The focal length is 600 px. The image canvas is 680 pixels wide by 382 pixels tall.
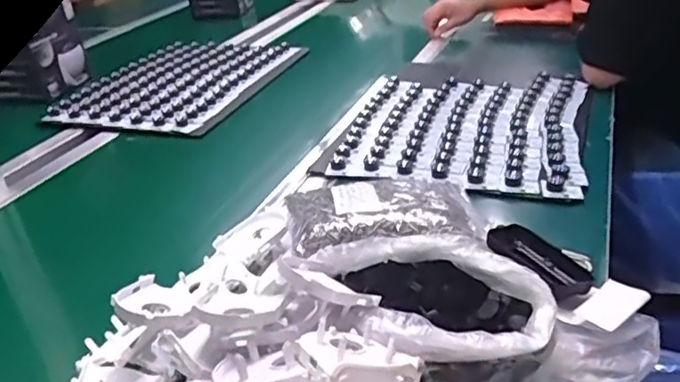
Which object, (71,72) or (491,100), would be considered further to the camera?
(71,72)

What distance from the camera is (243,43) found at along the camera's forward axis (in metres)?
1.319

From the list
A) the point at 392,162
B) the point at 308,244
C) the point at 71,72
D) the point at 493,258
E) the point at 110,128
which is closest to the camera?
the point at 493,258

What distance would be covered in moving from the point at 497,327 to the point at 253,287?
0.801 feet

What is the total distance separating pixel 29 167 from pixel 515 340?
2.689 feet

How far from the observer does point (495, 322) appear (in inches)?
19.67

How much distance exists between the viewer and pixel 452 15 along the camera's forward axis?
4.294 ft

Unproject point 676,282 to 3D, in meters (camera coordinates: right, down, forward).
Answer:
(0.647, 0.175, 1.157)

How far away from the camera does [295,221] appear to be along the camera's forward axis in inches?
26.35

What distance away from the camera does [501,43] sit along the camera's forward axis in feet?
4.184

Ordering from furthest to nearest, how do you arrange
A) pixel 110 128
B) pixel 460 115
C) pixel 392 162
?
1. pixel 110 128
2. pixel 460 115
3. pixel 392 162

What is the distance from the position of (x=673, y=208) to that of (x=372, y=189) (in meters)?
0.653

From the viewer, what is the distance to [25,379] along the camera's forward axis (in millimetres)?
954

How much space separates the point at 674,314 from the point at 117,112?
0.917 meters

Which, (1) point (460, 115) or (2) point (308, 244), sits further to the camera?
(1) point (460, 115)

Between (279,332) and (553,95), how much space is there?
704 millimetres

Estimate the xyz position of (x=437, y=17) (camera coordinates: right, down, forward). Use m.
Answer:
(0.219, -0.391, 1.353)

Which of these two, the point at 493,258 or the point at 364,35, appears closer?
the point at 493,258

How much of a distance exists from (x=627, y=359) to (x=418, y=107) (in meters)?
0.559

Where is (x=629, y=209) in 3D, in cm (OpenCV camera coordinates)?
(52.6, 3.3, 109.3)

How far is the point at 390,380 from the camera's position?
0.393 metres

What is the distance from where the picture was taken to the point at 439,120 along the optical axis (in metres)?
0.930

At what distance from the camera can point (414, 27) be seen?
6.718ft
